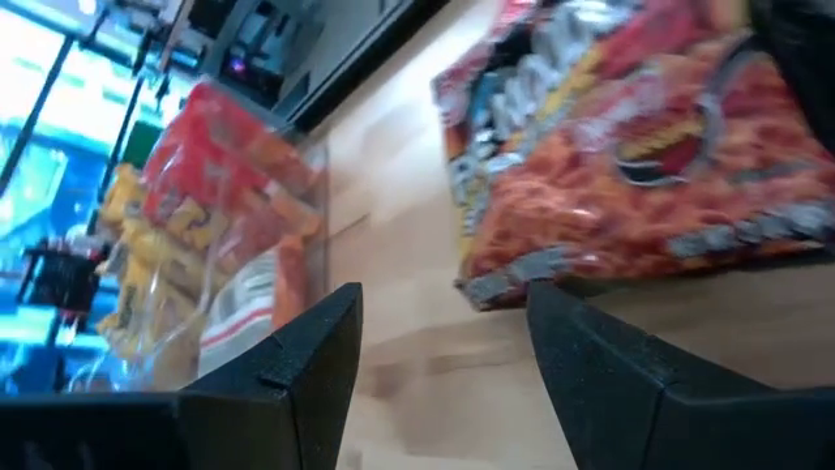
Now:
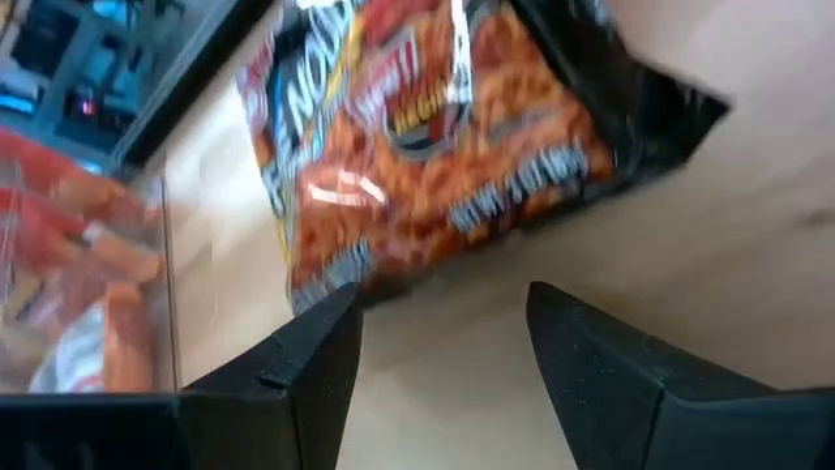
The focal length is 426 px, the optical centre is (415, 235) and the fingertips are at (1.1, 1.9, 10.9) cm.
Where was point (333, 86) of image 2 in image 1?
[552, 104]
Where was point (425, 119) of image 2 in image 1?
[659, 153]
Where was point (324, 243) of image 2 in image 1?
[517, 242]
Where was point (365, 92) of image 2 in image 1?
[592, 116]
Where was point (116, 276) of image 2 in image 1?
[287, 228]
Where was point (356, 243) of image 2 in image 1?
[554, 248]
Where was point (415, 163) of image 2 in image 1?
[638, 190]
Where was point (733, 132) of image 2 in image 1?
out of view
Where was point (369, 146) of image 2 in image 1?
[587, 166]
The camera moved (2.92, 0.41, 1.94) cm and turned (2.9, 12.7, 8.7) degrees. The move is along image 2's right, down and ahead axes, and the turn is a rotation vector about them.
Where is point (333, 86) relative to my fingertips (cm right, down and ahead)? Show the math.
Same point in image 1: (552, 104)
Lens distortion: small
With the camera's turn undone = (552, 104) rotated by (-2.9, -12.7, -8.7) degrees = (434, 121)
Disparity in x = 434 - 333 = 101 px
Pixels from centre = 434 - 415 = 19 px
Depth = (focal length * move right - pixels from centre * move ahead) / disparity = (426 * 2.92 - 19 * 1.94) / 101 = (1243.92 - 36.86) / 101 = 1207.06 / 101 = 12.0 cm
Right of the camera = (x - centre x) * depth / focal length = (333 - 415) * 12.0 / 426 = -2.3 cm
Down from the camera = (y - centre y) * depth / focal length = (86 - 235) * 12.0 / 426 = -4.2 cm
From the fingertips = (right, down, depth) - fingertips = (-2.3, -4.2, 12.0) - (1.1, 1.9, 10.9) = (-3.4, -6.1, 1.1) cm
Between the fingers? no
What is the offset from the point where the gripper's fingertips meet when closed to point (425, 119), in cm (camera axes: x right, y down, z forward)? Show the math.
Same point in image 1: (659, 153)
Lens distortion: small
With the camera's turn undone = (659, 153) rotated by (-2.9, -12.7, -8.7) degrees = (533, 156)
Disparity in x = 533 - 425 = 108 px
Pixels from centre = 533 - 415 = 118 px
Depth = (focal length * move right - pixels from centre * move ahead) / disparity = (426 * 2.92 - 118 * 1.94) / 108 = (1243.92 - 228.92) / 108 = 1015 / 108 = 9.4 cm
Right of the camera = (x - centre x) * depth / focal length = (425 - 415) * 9.4 / 426 = 0.2 cm
Down from the camera = (y - centre y) * depth / focal length = (119 - 235) * 9.4 / 426 = -2.6 cm
From the fingertips = (right, down, depth) - fingertips = (0.2, -2.6, 9.4) - (1.1, 1.9, 10.9) = (-0.9, -4.5, -1.5) cm
Between the fingers? no
